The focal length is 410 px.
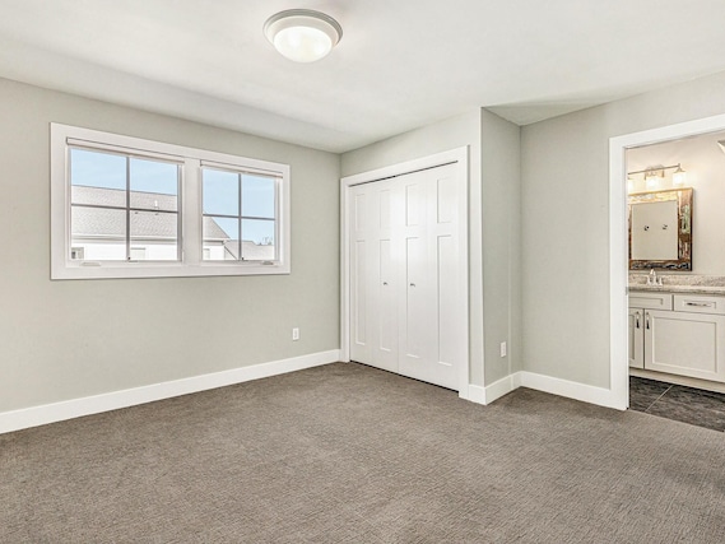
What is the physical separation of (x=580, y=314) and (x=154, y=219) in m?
3.63

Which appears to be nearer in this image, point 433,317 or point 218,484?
point 218,484

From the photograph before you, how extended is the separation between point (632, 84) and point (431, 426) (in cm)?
276

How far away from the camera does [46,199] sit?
2.82m

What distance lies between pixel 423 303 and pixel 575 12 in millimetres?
2464

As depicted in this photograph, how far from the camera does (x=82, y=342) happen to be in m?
2.97

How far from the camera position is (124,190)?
322 cm

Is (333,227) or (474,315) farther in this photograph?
(333,227)

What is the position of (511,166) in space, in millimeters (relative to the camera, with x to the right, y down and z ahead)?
(1318, -940, 3721)

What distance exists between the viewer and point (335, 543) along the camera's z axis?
168 centimetres

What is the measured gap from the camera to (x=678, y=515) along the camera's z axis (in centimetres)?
191

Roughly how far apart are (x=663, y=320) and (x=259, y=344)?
12.7 ft

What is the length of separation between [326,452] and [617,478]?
1.57 m

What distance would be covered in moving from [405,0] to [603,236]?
238 centimetres

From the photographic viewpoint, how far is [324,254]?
15.0ft

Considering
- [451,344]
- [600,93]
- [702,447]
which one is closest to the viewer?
[702,447]

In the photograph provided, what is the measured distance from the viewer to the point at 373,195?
14.3 feet

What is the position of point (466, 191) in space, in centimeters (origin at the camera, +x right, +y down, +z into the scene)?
(86, -66, 345)

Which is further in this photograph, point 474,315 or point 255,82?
point 474,315

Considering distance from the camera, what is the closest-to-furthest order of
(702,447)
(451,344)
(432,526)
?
1. (432,526)
2. (702,447)
3. (451,344)

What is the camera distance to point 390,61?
102 inches

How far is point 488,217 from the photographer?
345 cm

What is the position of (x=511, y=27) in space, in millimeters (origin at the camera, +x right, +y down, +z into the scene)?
(790, -1303, 2231)
